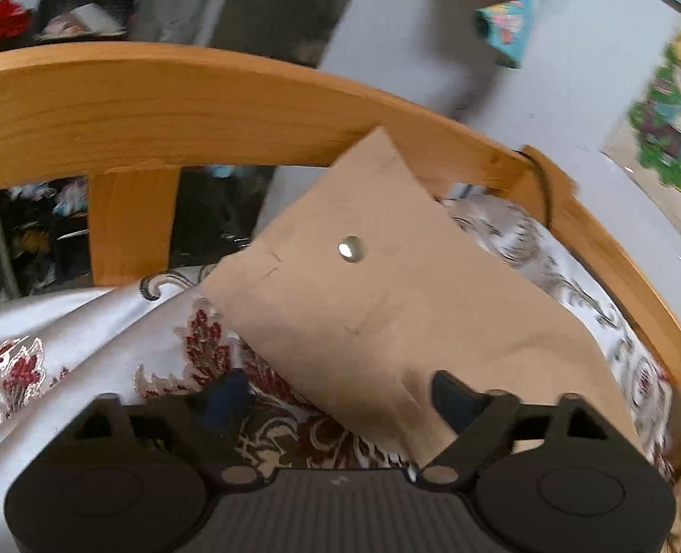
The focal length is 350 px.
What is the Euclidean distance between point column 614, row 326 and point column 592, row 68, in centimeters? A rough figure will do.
about 44 centimeters
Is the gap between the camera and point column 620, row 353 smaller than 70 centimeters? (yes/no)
yes
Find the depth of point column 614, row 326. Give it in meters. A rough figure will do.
about 0.30 meters
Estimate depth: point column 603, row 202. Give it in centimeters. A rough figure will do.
about 43 centimeters
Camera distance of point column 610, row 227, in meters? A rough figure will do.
about 0.43 meters
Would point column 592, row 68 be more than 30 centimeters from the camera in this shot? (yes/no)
yes
